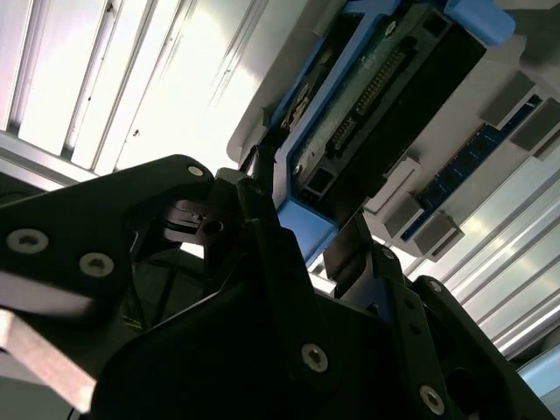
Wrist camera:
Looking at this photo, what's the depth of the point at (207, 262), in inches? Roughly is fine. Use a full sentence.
The camera is separated from the point at (207, 262) by 4in.
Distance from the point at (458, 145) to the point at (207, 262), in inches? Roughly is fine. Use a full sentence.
The actual distance between the point at (207, 262) and the point at (458, 145) is close to 9in.
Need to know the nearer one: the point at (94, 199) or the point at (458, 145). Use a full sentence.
Between the point at (94, 199) and the point at (458, 145), the one more in the foreground is the point at (94, 199).
